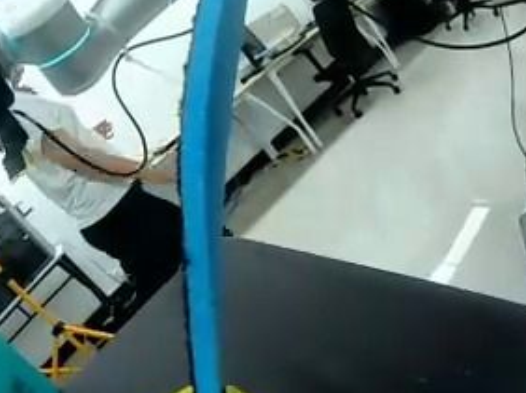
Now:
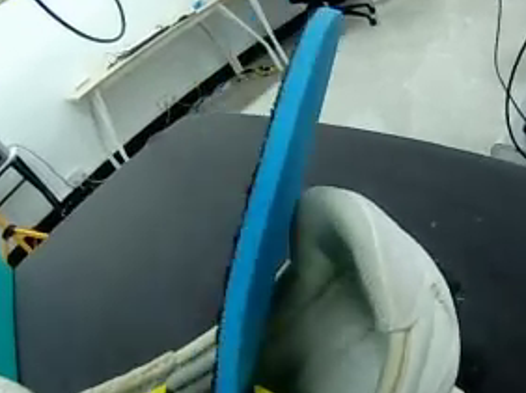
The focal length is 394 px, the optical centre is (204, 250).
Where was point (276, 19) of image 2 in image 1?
[303, 100]
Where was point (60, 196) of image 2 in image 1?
[108, 291]
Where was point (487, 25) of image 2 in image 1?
[504, 74]
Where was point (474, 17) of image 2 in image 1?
[491, 67]
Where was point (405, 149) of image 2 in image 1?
[405, 292]
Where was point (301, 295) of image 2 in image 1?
out of view
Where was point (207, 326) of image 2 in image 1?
out of view
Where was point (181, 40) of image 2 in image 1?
hidden
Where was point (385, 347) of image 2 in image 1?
out of view
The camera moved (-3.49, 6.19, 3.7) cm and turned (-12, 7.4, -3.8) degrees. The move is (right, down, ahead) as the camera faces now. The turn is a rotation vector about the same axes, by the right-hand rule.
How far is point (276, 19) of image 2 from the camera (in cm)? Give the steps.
Match in image 1: (303, 100)
Lens distortion: too large to triangulate
Estimated depth ~ 301.3 cm
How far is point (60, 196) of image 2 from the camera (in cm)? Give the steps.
Match in image 1: (108, 291)
Lens distortion: too large to triangulate
Estimated depth ~ 294.6 cm
